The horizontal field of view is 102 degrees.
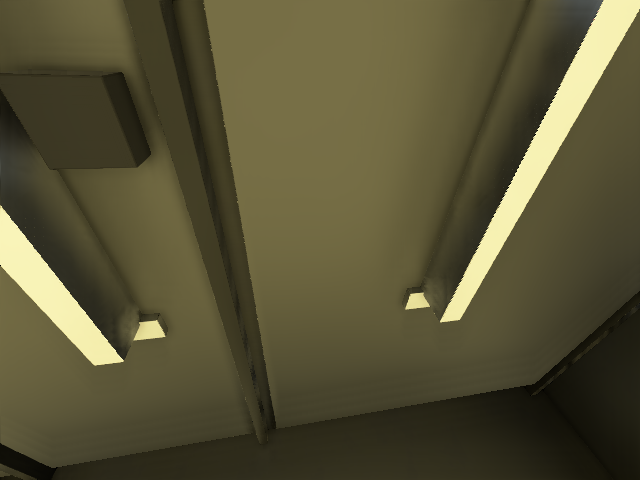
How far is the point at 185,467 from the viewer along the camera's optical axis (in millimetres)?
1010

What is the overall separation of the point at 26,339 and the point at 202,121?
606 mm

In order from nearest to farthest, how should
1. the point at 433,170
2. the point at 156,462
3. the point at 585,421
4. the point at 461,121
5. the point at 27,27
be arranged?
1. the point at 27,27
2. the point at 461,121
3. the point at 433,170
4. the point at 156,462
5. the point at 585,421

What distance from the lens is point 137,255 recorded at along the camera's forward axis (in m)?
0.466

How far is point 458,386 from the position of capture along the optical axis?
43.23 inches

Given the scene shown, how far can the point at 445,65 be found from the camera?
363 millimetres

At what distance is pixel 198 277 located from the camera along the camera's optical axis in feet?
1.701

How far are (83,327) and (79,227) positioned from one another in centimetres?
16.0

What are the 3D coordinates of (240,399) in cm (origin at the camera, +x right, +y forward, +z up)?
(-26.2, 85.4, -52.5)

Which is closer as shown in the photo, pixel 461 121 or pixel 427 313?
pixel 461 121

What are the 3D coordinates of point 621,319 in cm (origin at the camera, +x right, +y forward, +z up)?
(106.2, 91.3, -28.0)

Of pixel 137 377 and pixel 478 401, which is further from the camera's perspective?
pixel 478 401

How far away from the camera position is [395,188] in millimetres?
469

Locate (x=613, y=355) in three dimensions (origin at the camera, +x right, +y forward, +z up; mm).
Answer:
(1137, 1005, -448)

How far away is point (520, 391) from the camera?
128.6 centimetres

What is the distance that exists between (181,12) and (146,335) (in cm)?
58.5

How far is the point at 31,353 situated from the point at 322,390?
0.780 meters

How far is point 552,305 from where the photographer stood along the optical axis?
81.6cm

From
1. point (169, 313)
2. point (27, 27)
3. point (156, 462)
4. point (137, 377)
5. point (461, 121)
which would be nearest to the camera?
point (27, 27)

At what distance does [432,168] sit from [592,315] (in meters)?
0.956

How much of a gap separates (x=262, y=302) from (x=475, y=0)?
612 millimetres

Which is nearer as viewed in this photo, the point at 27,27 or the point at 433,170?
the point at 27,27

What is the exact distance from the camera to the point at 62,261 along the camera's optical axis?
14.23 inches
